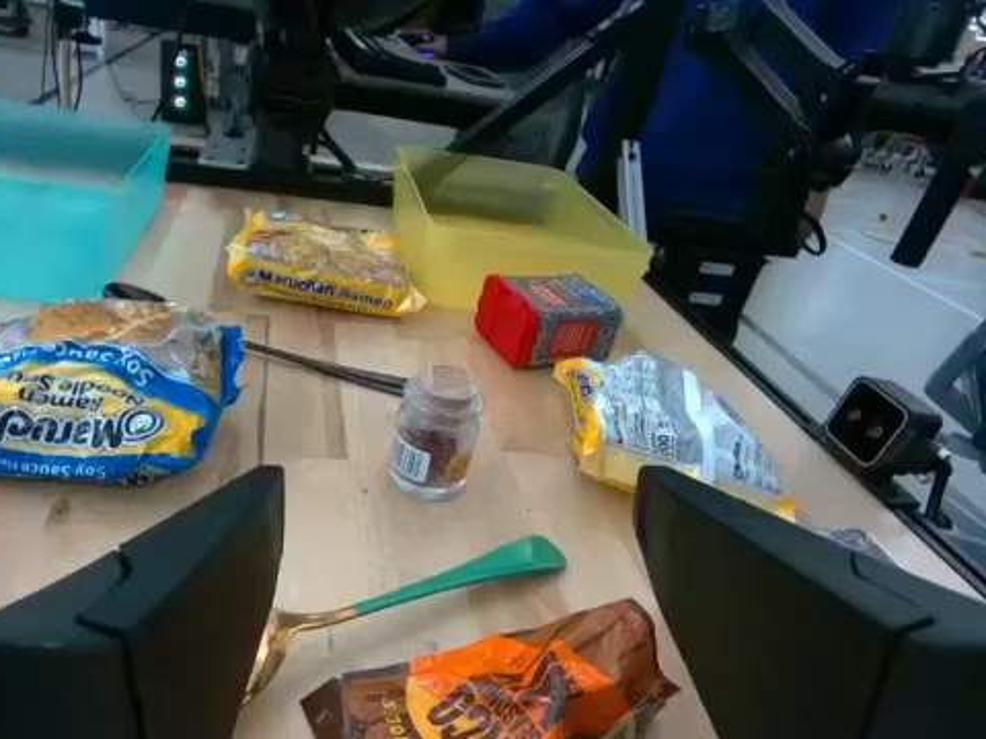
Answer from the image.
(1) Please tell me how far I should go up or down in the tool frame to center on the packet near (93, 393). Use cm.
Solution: 5.4 cm down.
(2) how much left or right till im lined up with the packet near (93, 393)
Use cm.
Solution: 15.3 cm left.
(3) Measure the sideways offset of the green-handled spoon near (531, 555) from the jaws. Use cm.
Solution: 4.4 cm right.
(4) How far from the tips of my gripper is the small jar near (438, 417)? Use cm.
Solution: 19.8 cm.
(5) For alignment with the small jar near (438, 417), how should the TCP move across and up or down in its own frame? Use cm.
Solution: 0.4 cm right; 6.8 cm down.
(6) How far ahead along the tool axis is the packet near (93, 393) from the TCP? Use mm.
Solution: 183 mm.
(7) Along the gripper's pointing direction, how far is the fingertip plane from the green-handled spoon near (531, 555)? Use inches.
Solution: 6.0 in.
